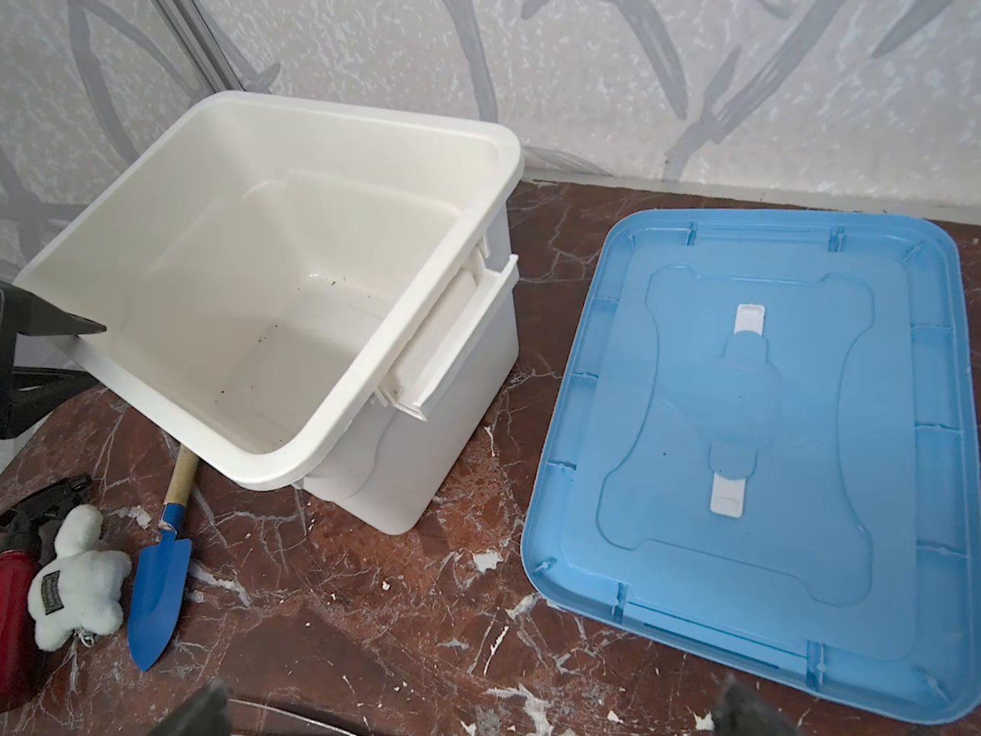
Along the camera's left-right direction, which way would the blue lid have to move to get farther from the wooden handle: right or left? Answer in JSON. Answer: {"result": "right"}
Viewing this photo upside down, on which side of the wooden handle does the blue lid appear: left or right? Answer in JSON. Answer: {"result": "left"}
